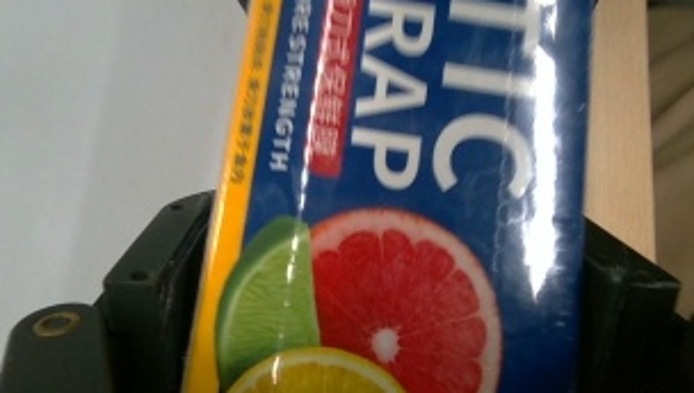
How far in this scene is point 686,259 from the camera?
0.204 m

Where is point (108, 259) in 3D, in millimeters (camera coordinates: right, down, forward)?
(-79, 21, 157)

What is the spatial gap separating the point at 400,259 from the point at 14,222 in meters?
0.146

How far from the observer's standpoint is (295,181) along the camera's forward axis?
0.233 ft

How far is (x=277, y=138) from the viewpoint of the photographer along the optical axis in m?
0.072

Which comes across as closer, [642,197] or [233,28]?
[233,28]

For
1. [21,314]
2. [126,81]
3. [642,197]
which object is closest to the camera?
[21,314]

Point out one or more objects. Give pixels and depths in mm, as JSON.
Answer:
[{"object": "blue plastic wrap box", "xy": [400, 231], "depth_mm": 71}]

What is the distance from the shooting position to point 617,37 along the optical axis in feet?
0.729

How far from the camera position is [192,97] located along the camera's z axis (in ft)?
0.566

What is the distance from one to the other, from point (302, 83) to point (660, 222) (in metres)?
0.194

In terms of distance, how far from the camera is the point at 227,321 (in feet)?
0.222

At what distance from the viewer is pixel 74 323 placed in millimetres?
66

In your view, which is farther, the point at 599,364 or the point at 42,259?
the point at 42,259

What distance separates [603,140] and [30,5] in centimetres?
22.5

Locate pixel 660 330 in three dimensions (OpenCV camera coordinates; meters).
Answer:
(0.044, 0.019, 0.072)

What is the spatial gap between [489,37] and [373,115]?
0.068 feet

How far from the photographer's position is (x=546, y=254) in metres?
0.072
